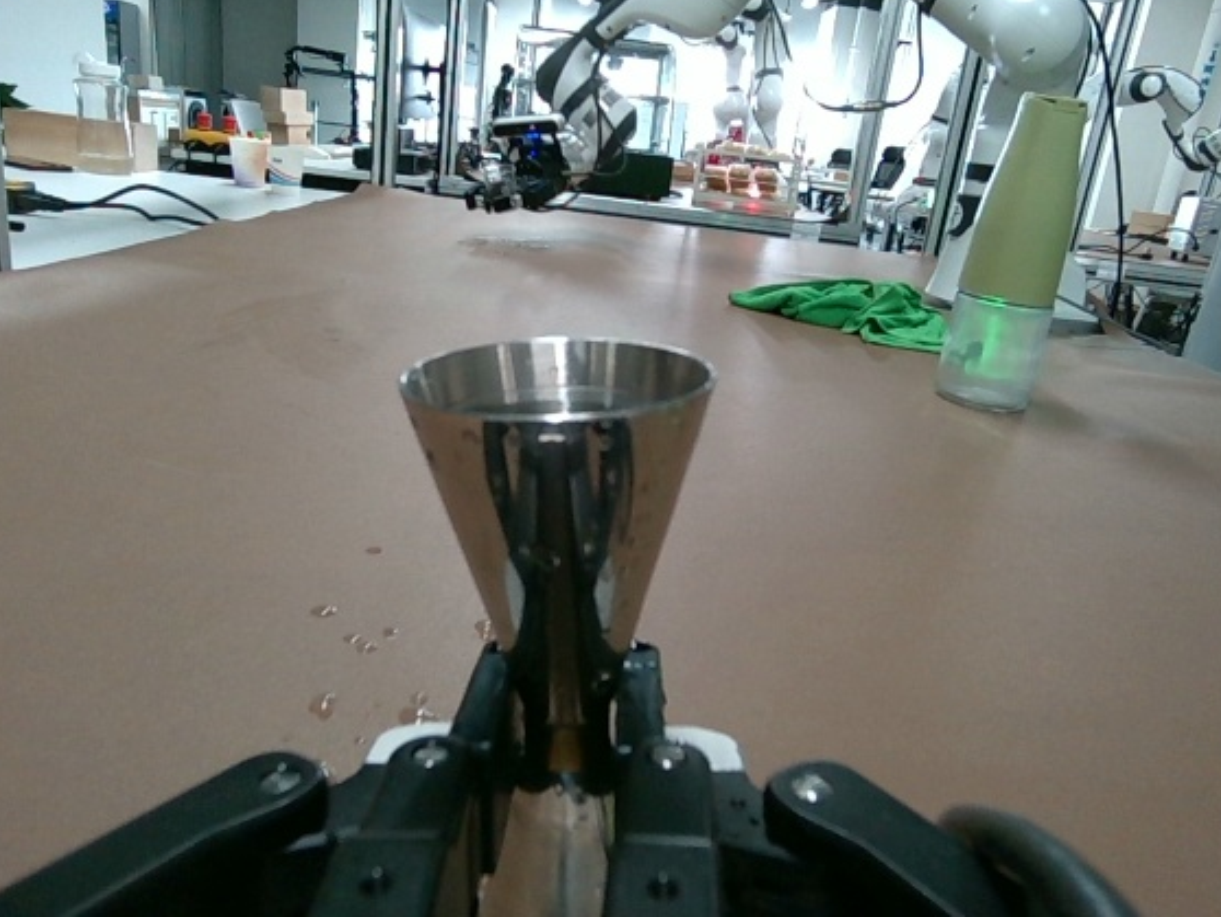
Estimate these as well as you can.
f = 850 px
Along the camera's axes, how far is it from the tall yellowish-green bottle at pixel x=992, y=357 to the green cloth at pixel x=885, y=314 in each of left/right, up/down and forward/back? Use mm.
left 3 millimetres; up 59 millimetres; forward 256 millimetres
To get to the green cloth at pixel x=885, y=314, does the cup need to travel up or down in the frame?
down
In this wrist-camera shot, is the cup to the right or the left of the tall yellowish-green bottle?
left
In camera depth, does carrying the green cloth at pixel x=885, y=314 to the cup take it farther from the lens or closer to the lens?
farther
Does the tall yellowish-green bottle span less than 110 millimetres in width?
yes
